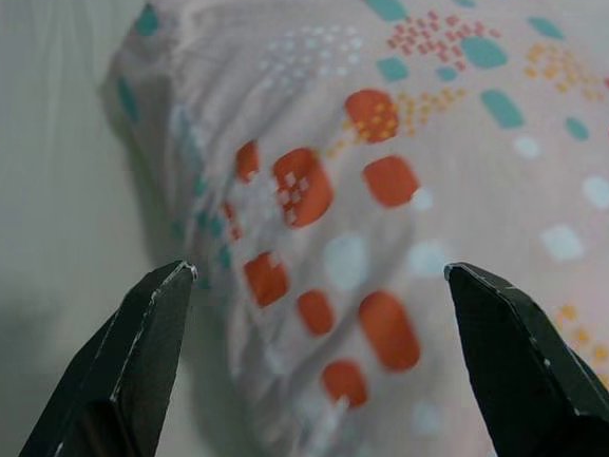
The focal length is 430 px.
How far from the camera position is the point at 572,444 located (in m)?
0.070

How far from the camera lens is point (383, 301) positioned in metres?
0.181

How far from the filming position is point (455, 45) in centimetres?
23.4

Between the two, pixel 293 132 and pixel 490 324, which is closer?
pixel 490 324

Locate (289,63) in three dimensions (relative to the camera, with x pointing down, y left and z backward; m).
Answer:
(-0.092, 0.008, -0.235)

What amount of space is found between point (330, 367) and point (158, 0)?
9.75 inches

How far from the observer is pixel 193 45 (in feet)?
0.823

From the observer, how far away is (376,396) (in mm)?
172

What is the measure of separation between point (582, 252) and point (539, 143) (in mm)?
57

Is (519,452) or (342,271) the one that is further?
(342,271)

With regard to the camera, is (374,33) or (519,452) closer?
(519,452)

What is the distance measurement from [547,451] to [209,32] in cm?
26.1

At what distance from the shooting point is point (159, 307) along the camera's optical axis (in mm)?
86

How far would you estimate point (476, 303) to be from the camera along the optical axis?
9.9 centimetres

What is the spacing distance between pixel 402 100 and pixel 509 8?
0.382 feet

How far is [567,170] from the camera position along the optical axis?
0.201 metres

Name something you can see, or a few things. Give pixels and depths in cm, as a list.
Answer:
- pillow [398,179]: 19.9 cm

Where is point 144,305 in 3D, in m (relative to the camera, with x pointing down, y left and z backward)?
(0.015, 0.031, -0.082)
